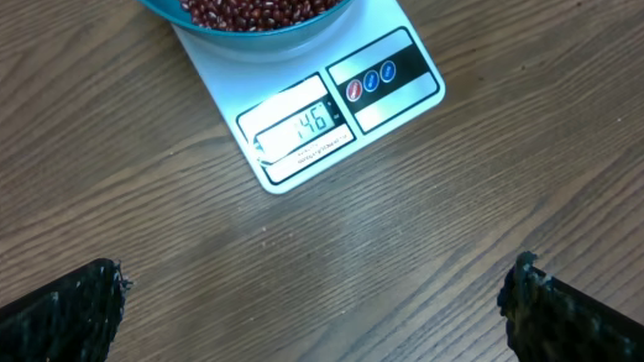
Q: lateral offset of the white scale at (313,98) from the end effector's fingertips.
Answer: Left: 0.4 centimetres.
What's the lateral misalignment of the display at (310,122) relative to the jaws?
Answer: Left: 0.6 centimetres.
If I'm looking through this camera, how far away is the display at (310,122)?
A) 28.7 centimetres B) 51.8 centimetres
Answer: A
